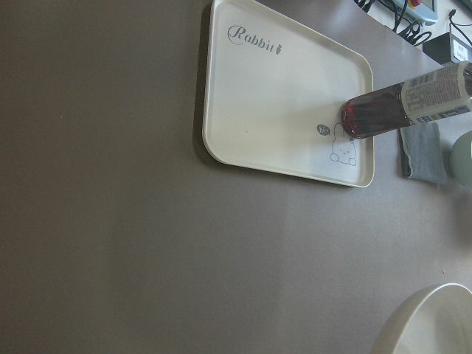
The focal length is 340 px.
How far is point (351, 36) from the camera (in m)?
0.573
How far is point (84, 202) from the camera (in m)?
0.317
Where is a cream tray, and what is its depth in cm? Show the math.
Pixel: (280, 96)
Endpoints: (286, 174), (296, 21)
Span in the image = √((296 - 286)² + (174 - 21)²) = 153 px
True span ≈ 22.4 cm
Distance = focal length × true span / span in the image = 340 × 22.4 / 153 = 49.8 cm
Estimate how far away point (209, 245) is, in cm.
38.2
